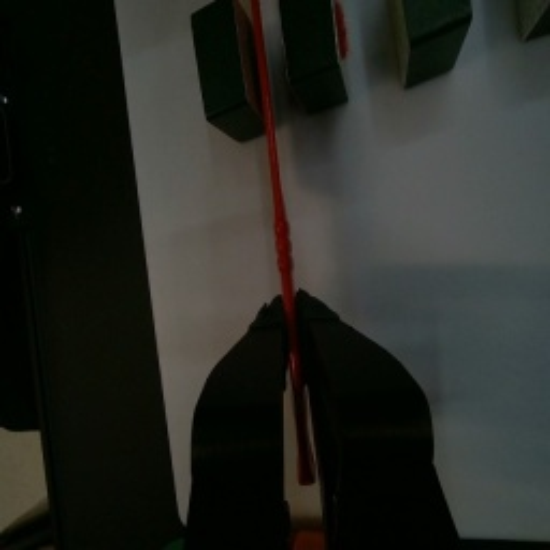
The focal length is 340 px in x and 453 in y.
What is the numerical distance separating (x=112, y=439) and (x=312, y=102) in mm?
196

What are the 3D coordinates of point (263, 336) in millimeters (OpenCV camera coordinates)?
(-4, 14, 103)

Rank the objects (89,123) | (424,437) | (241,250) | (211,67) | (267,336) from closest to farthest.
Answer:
(424,437) → (267,336) → (211,67) → (241,250) → (89,123)

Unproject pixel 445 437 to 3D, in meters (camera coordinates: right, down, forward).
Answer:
(0.077, 0.055, 0.152)

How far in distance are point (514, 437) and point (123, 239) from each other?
0.704 feet

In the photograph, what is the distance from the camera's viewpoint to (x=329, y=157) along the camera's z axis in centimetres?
16.1

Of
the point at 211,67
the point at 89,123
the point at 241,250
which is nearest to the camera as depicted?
the point at 211,67

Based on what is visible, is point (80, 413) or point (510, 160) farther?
point (80, 413)

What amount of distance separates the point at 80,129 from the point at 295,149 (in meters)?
0.140

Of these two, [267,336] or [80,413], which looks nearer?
[267,336]

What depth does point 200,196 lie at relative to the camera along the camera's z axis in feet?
0.604

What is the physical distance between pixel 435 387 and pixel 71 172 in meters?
0.228

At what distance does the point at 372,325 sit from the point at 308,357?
6.6 cm

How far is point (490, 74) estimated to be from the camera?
0.453 feet

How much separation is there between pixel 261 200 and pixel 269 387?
4.17 inches

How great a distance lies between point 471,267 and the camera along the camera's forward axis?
0.145m

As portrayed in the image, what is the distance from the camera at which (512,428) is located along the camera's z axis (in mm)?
144

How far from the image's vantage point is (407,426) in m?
0.072

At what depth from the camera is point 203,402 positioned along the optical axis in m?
0.075

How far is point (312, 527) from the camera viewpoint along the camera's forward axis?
0.170 meters

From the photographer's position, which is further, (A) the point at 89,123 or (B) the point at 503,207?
(A) the point at 89,123

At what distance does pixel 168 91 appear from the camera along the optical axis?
0.612 ft

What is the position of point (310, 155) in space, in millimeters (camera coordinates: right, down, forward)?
(16, -44, 164)
